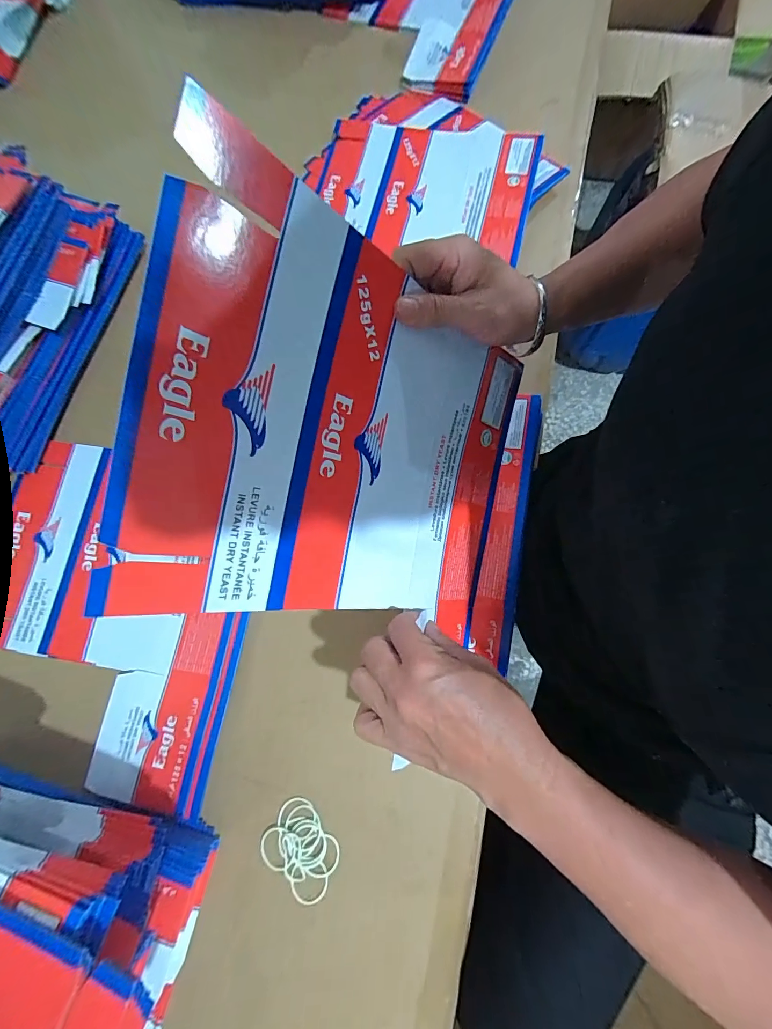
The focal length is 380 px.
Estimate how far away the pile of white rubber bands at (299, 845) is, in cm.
34.8
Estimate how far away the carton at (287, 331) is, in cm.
26.0
